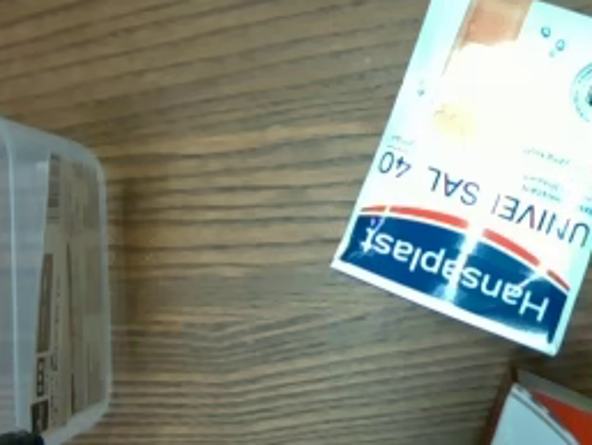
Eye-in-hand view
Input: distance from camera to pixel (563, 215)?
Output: 0.226 m
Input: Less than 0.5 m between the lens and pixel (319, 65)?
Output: yes
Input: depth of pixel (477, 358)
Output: 0.272 m
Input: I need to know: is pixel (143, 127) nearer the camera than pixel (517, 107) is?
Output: no
